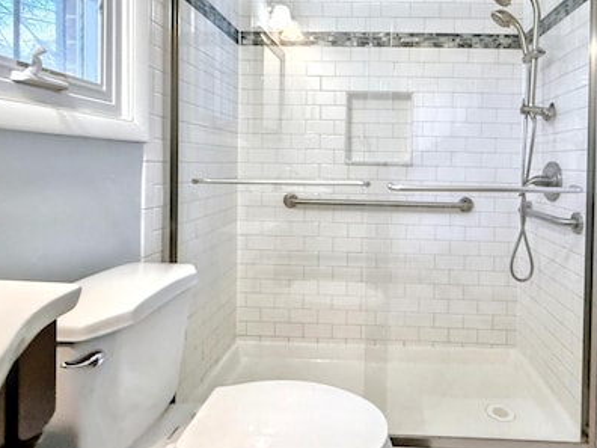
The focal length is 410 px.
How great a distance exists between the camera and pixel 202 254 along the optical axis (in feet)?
6.13

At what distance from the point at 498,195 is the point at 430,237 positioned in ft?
1.34

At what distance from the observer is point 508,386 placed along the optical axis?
1868 mm

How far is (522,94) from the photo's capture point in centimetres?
183

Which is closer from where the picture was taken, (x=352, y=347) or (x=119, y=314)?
(x=119, y=314)

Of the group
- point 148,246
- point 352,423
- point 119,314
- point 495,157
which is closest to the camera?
point 119,314

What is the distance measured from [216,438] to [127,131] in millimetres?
863

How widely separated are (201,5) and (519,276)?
6.28 feet

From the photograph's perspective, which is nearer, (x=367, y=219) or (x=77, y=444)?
(x=77, y=444)

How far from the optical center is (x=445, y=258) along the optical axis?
6.88 ft

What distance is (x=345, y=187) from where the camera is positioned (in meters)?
2.00

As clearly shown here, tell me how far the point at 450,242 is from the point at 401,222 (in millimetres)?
274

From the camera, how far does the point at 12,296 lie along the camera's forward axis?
637 millimetres

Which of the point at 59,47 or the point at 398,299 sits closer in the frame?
the point at 59,47

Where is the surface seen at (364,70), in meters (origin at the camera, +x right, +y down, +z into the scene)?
(0.33, -0.76, 1.91)

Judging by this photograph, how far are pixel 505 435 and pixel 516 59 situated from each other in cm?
165

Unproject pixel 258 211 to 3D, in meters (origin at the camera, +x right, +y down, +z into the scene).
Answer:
(-0.18, -0.07, 2.13)

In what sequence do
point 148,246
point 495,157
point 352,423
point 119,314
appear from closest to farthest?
point 119,314 → point 352,423 → point 148,246 → point 495,157

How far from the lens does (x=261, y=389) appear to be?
1.25 metres

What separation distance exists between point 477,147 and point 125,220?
160cm

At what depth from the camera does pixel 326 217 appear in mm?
2097

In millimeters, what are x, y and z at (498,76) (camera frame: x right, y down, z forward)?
(1023, -753, 1884)

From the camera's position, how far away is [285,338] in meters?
2.22
